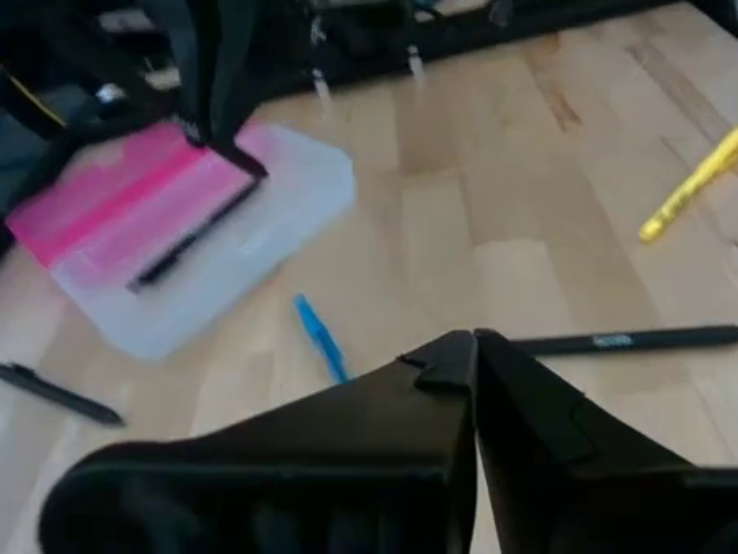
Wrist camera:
Tell me if the blue pen at column 315, row 327 is further right than the fingers. (Y/N)
=> N
How much up or down, in end-effector terms, separates the jaws' aim from the black pen at column 10, row 373?
=> down: 14.4 cm
In the gripper frame, where vertically is the yellow marker at column 737, row 142 compared with the gripper's line of pointing?
=> up: 1.0 cm
From the jaws, how far left or right is the black pen at column 10, row 373?
=> left: 29.5 cm
